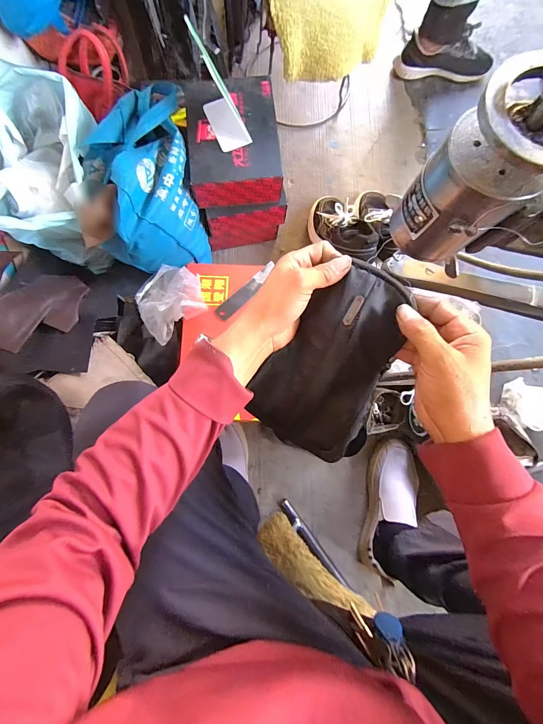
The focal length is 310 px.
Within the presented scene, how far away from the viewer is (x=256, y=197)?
57.5cm

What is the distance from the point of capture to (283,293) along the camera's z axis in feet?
0.94

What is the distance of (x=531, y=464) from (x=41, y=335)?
91.8cm

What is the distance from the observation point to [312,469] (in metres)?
0.73

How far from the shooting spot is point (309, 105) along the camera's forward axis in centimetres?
74.6

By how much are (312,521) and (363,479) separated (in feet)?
0.48

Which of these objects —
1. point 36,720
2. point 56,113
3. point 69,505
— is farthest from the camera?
point 56,113

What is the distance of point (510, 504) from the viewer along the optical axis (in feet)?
0.86

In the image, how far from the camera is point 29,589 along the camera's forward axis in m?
0.20

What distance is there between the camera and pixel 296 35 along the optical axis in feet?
1.71

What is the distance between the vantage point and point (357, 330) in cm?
31.6

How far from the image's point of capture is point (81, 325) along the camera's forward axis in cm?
51.9

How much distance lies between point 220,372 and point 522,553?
27.0 centimetres

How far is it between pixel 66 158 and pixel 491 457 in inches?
27.60

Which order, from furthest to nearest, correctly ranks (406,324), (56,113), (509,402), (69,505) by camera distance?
(509,402), (56,113), (406,324), (69,505)

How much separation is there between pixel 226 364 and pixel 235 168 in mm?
419

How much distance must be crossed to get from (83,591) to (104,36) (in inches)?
33.02

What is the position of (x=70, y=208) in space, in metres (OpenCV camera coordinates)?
(-0.377, -0.290, 0.521)

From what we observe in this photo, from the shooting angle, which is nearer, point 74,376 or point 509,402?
point 74,376

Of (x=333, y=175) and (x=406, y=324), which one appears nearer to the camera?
(x=406, y=324)

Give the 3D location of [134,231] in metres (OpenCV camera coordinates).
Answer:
(-0.237, -0.226, 0.489)

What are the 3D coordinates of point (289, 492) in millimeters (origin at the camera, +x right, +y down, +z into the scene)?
(34, 278, 718)
